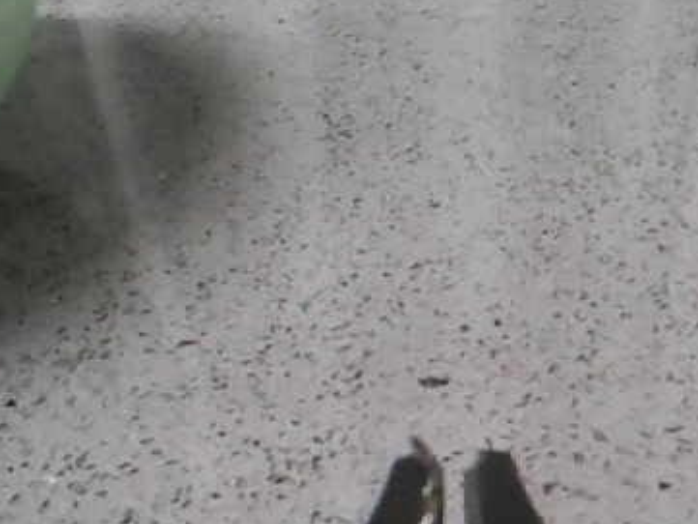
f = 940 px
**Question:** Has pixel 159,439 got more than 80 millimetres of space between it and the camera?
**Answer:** yes

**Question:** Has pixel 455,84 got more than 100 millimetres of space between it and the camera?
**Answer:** yes

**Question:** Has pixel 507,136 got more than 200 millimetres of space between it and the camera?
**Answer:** yes

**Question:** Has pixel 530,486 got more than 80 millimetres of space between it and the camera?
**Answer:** yes

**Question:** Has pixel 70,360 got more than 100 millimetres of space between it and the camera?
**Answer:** yes

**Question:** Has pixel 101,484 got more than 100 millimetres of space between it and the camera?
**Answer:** yes

